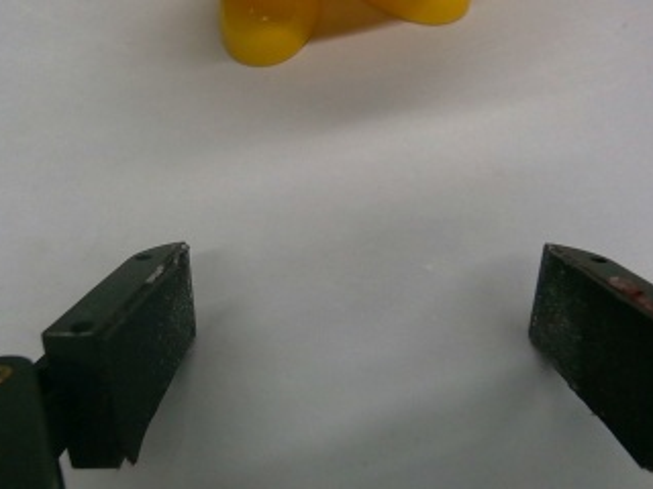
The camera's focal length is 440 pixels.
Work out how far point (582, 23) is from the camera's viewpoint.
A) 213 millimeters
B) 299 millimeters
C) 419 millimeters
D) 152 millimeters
D
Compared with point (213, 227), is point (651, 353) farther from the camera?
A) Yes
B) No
B
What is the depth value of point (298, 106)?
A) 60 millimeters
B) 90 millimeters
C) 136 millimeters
C
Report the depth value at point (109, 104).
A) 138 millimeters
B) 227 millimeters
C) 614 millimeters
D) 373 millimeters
A
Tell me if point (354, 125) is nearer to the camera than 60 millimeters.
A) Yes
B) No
B
